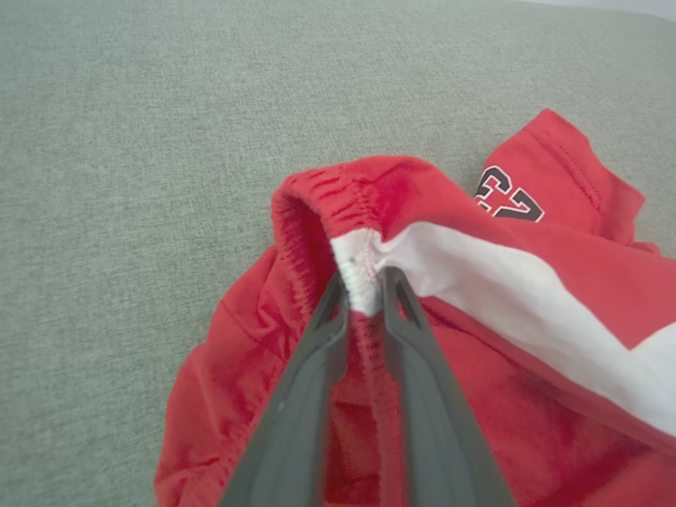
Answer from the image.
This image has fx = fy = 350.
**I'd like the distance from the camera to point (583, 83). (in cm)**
Point (583, 83) sits 26.1cm from the camera.

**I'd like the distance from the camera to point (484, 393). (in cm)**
Point (484, 393) sits 12.3cm from the camera.

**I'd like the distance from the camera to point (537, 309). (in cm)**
Point (537, 309) sits 10.5cm from the camera.

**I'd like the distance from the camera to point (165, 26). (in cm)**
Point (165, 26) sits 22.3cm from the camera.

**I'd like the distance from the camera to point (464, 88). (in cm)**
Point (464, 88) sits 23.1cm from the camera.

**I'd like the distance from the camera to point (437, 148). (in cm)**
Point (437, 148) sits 19.7cm from the camera.

